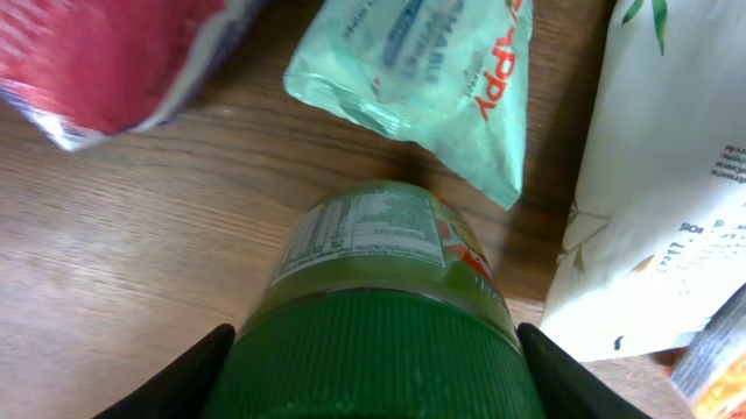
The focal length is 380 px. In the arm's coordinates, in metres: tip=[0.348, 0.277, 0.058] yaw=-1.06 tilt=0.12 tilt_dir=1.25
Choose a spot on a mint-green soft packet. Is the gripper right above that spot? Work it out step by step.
Mint-green soft packet: at (410, 65)
Spot straight below the gripper: (383, 239)
Gap right in the picture: about 0.008 m
Gap up in the picture: about 0.067 m
Picture right, in the arm's axes = (cos(yaw), sin(yaw)) = (cos(-1.06), sin(-1.06)) = (0.489, -0.872)
Picture up, in the arm's axes = (-sin(yaw), cos(yaw)) = (0.872, 0.489)
Move = gap right * picture right + gap up * picture up = 0.008 * (0.489, -0.872) + 0.067 * (0.872, 0.489) = (0.062, 0.026) m
Goal = tip + move = (0.348, 0.277) + (0.062, 0.026) = (0.410, 0.303) m
Distance to move = sqrt(0.062^2 + 0.026^2) = 0.067 m
Lined up (within 0.02 m)? 0.067 >= 0.02, so no
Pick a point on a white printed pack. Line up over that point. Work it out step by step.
White printed pack: at (651, 269)
Spot straight below the gripper: (383, 239)
Gap right in the picture: about 0.081 m
Gap up in the picture: about 0.011 m (measured in the arm's xy plane; from this camera angle, the point appears below the landing spot)
Picture right, in the arm's axes = (cos(yaw), sin(yaw)) = (cos(-1.06), sin(-1.06)) = (0.489, -0.872)
Picture up, in the arm's axes = (-sin(yaw), cos(yaw)) = (0.872, 0.489)
Move = gap right * picture right + gap up * picture up = 0.081 * (0.489, -0.872) + 0.011 * (0.872, 0.489) = (0.049, -0.065) m
Goal = tip + move = (0.348, 0.277) + (0.049, -0.065) = (0.397, 0.212) m
Distance to move = sqrt(0.049^2 + (-0.065)^2) = 0.081 m
Lined up before the move (within 0.02 m)? 0.081 >= 0.02, so no
